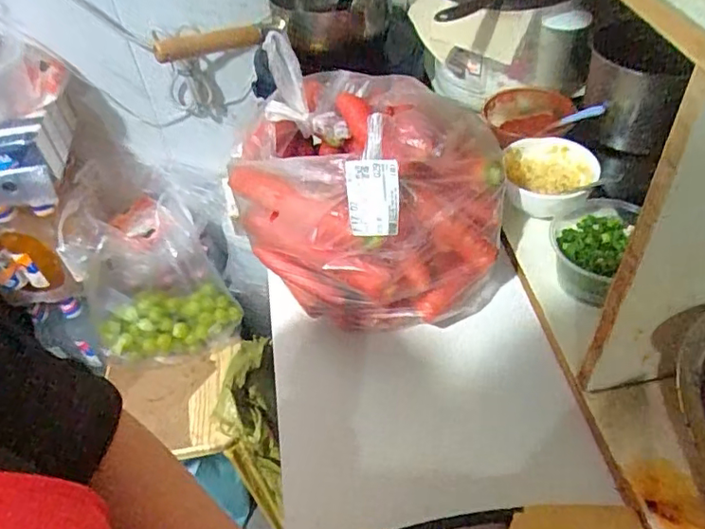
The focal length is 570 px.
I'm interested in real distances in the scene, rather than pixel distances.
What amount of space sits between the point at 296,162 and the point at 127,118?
64.5cm

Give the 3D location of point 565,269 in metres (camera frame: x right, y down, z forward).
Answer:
(0.215, 0.005, 0.580)

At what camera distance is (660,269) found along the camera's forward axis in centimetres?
39.7

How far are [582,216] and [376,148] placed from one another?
0.250 metres

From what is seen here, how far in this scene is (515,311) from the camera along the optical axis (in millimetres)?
616

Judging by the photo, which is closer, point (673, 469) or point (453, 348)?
point (673, 469)

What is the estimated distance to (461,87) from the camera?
31.60 inches

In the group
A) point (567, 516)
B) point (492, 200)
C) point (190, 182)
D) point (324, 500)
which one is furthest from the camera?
point (190, 182)

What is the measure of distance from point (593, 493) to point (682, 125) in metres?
0.293

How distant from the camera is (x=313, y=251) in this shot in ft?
1.753

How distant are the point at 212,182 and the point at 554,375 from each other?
827 millimetres

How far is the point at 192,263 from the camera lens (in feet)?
3.613

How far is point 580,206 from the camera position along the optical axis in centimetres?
61.8

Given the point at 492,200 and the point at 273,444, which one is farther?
the point at 273,444

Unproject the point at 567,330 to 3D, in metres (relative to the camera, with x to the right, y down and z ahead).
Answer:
(0.217, 0.067, 0.579)

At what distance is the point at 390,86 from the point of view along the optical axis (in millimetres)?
672

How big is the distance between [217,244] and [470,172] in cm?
84.8

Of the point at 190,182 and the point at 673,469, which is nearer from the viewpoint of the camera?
the point at 673,469

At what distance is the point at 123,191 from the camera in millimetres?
1217

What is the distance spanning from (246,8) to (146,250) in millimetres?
470

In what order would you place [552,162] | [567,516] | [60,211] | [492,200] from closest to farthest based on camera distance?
[567,516]
[492,200]
[552,162]
[60,211]

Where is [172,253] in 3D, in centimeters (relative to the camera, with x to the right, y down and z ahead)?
(-33.6, -2.0, 107.6)

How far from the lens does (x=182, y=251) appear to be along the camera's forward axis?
1101 mm
